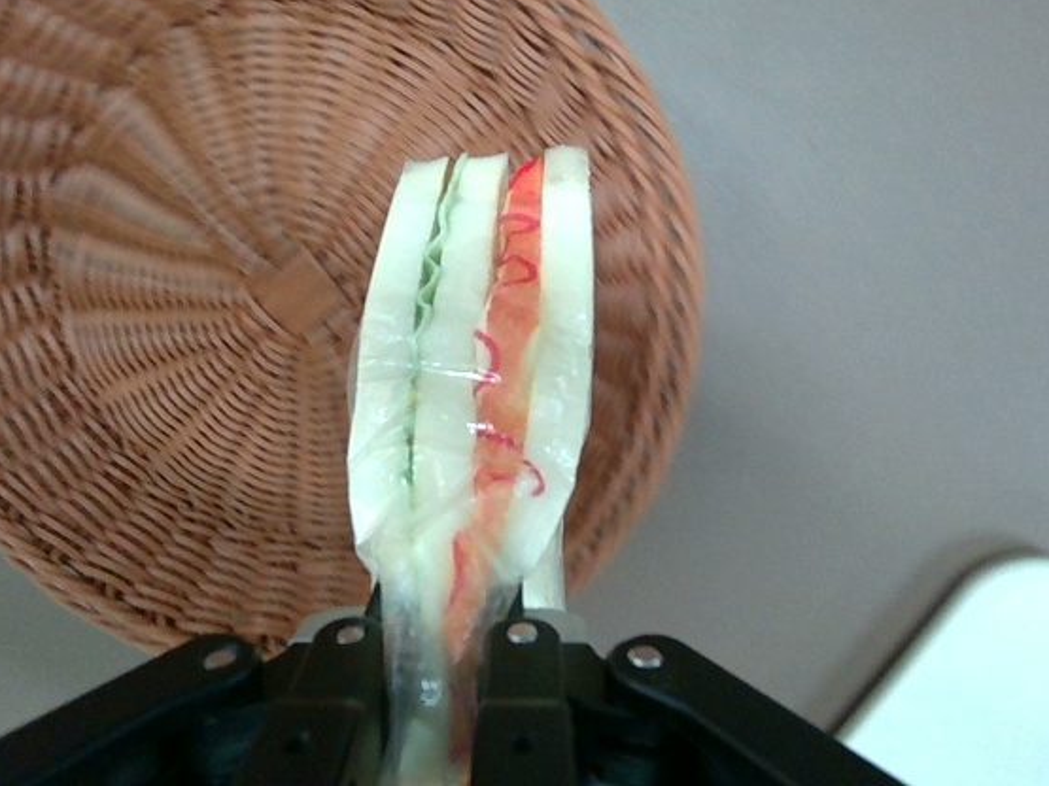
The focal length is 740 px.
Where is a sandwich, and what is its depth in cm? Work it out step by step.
Position in the image: (471, 392)
Endpoints: (348, 458), (576, 470)
Apparent size = √((576 − 348)² + (470 − 458)²) = 228 px
True size ≈ 4.3 cm
Depth = focal length × true size / apparent size = 740 × 4.3 / 228 = 14.0 cm
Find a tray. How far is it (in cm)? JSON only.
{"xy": [1008, 681], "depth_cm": 32.1}
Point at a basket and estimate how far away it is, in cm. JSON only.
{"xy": [148, 257], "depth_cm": 29.4}
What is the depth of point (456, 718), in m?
0.12
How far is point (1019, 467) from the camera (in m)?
0.30
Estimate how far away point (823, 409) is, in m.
0.30
